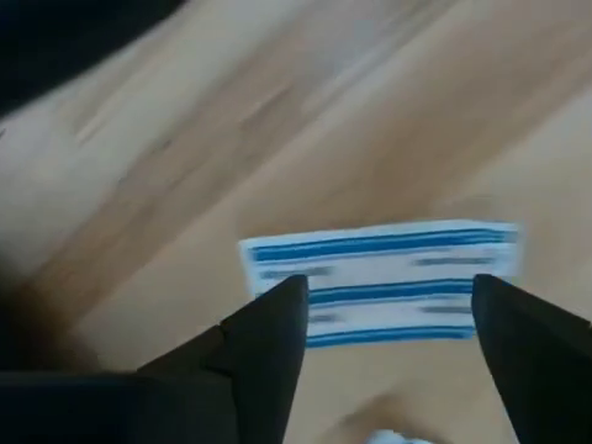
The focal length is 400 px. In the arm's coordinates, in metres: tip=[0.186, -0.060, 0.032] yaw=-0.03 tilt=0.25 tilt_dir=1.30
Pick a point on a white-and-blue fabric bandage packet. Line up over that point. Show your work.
White-and-blue fabric bandage packet: at (391, 273)
Spot straight below the gripper: (382, 275)
Gap right in the picture ≈ 0.003 m
Gap up in the picture ≈ 0.001 m
Picture right, in the arm's axes = (cos(yaw), sin(yaw)) = (cos(-0.03), sin(-0.03)) = (1.000, -0.030)
Picture up, in the arm's axes = (-sin(yaw), cos(yaw)) = (0.030, 1.000)
Move = gap right × picture right + gap up × picture up = 0.003 × (1.000, -0.030) + 0.001 × (0.030, 1.000) = (0.003, 0.001) m
New position = tip + move = (0.186, -0.060) + (0.003, 0.001) = (0.189, -0.059) m
Distance to move = √(0.003² + 0.001²) = 0.003 m
Lined up to begin with (within 0.02 m)? 0.003 < 0.02, so yes
